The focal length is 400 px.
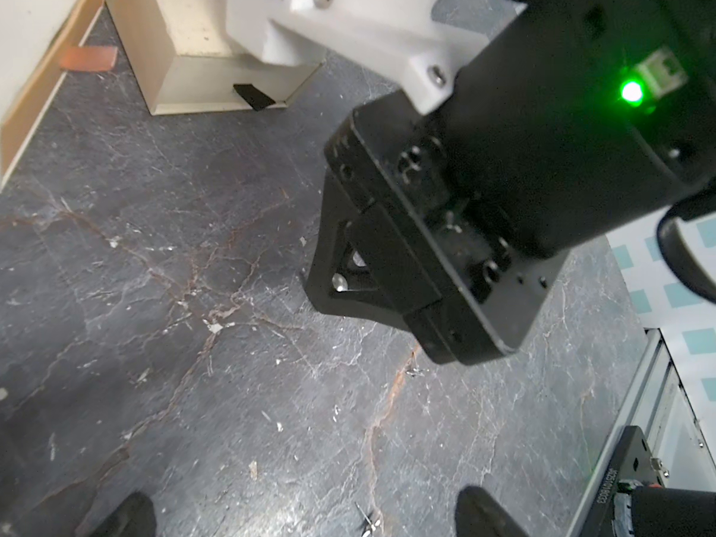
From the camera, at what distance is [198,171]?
169mm

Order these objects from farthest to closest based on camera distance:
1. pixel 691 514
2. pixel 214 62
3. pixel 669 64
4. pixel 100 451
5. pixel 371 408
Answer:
pixel 691 514, pixel 371 408, pixel 214 62, pixel 100 451, pixel 669 64

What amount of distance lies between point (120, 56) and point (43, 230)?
0.081 metres

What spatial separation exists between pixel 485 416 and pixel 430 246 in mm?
198

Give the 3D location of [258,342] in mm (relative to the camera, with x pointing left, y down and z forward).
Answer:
(43, 30, 166)

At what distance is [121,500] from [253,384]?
5.9 centimetres

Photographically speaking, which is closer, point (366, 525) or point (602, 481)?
point (366, 525)

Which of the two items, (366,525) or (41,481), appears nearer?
(41,481)

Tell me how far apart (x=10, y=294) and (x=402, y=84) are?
5.18 inches

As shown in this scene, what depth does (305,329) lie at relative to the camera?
185 millimetres

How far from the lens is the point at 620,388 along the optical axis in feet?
1.445

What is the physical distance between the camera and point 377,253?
11.1cm

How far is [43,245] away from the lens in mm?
120

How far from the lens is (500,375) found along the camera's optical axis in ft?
0.954

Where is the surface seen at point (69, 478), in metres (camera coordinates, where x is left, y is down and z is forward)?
(0.088, 0.060, 0.107)

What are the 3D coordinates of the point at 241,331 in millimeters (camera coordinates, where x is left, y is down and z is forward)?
(50, 25, 161)

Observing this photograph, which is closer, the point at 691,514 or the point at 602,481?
the point at 691,514

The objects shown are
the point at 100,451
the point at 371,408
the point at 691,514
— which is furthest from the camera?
the point at 691,514

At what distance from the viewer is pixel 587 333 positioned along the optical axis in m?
0.419

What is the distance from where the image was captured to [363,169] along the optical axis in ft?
0.336

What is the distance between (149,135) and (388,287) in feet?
0.390

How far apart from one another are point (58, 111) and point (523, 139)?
6.08 inches

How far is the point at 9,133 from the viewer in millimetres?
101
